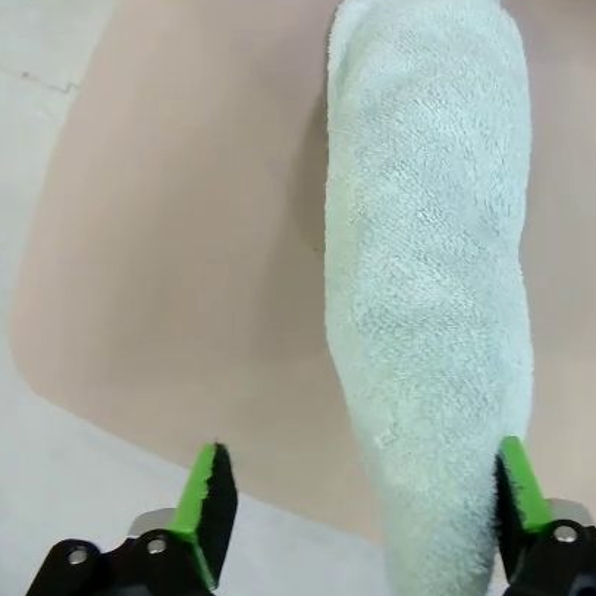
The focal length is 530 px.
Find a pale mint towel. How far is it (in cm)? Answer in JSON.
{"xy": [426, 80], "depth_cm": 17.9}
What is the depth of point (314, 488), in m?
0.34
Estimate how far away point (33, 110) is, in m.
1.01
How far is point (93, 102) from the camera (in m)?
0.24
